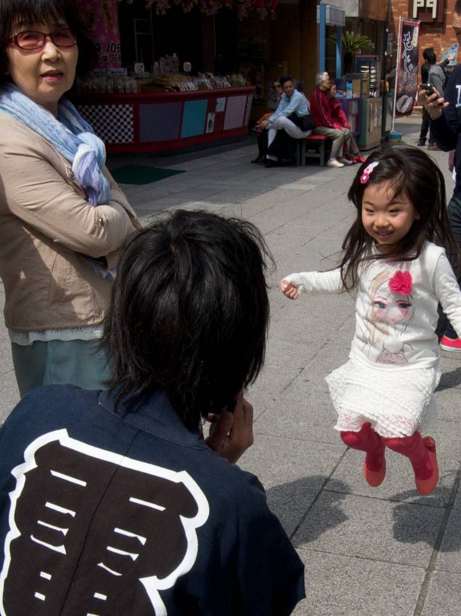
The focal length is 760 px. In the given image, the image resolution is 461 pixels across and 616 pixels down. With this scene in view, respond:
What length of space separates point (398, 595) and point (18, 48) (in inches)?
83.0

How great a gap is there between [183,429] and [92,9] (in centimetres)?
1283

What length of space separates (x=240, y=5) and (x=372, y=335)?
14.2 metres

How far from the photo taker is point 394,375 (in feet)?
8.92

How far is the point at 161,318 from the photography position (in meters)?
1.19

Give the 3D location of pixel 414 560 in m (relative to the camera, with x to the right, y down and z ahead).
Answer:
(0.67, 0.91, 2.75)

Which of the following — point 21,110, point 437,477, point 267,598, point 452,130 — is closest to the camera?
point 267,598

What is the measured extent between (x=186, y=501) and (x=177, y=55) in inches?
632

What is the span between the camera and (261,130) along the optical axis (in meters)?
12.9

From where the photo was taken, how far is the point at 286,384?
4.28 metres

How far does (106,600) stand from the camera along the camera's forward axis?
3.82 ft

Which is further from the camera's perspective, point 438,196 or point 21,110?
point 438,196

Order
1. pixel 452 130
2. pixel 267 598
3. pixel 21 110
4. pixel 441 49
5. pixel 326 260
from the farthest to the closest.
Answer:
pixel 441 49
pixel 326 260
pixel 452 130
pixel 21 110
pixel 267 598

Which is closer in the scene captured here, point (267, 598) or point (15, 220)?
point (267, 598)

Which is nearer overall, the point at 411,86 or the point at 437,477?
the point at 437,477

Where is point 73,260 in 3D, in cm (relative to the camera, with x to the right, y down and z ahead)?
(-45, -13, 216)

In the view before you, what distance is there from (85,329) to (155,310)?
40.8 inches

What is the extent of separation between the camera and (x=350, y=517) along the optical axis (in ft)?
9.89

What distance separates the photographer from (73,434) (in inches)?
48.4

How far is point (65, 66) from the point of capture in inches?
86.9

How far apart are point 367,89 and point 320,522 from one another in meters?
12.9

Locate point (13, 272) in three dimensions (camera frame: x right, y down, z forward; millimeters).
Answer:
(-620, -102, 2174)

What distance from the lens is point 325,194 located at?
10180 mm
